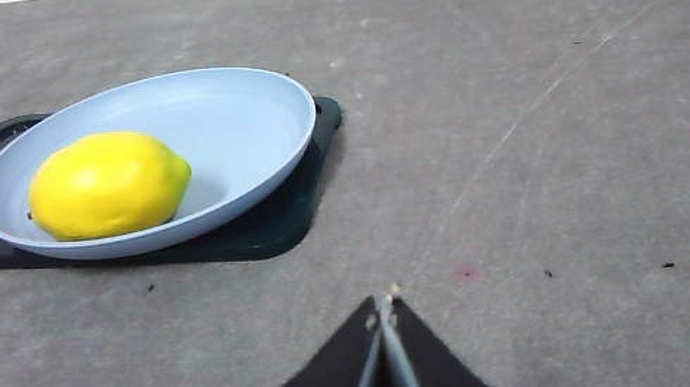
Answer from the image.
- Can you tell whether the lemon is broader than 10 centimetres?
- nope
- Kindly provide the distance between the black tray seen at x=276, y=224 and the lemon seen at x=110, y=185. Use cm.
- ~8.5 centimetres
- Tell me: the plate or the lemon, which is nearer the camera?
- the lemon
